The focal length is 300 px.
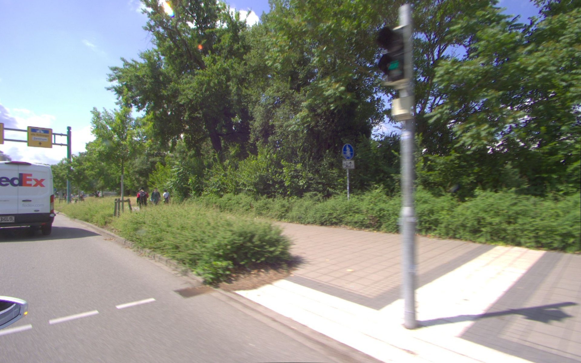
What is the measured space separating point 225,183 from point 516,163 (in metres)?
15.1

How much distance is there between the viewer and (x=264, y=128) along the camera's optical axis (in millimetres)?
16105

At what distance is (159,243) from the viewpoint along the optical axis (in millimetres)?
7024

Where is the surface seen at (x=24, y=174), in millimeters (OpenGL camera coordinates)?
(-8913, 389, -9924)

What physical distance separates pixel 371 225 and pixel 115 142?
11144mm

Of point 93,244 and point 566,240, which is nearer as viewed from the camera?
point 566,240

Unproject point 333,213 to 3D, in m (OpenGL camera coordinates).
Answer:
(1.65, -0.97, -11.39)

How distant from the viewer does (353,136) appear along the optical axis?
15064mm

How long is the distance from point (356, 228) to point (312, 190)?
4571 millimetres

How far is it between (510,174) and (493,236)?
1.69 m

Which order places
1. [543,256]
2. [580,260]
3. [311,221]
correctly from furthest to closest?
[311,221], [543,256], [580,260]

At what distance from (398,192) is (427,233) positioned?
6.90ft

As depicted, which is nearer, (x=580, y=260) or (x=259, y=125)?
(x=580, y=260)

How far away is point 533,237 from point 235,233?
6.77 metres

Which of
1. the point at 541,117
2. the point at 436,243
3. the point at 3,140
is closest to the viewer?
the point at 436,243

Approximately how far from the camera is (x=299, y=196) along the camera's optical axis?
14.6m

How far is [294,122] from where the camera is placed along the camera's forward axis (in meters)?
11.7

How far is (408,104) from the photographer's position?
3.21 m

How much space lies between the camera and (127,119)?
13.2 metres

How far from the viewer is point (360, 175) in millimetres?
12898

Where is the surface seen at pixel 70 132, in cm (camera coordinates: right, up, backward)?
(-2147, 515, -2894)

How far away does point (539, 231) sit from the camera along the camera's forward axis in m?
6.75

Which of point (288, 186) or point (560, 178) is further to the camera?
point (288, 186)
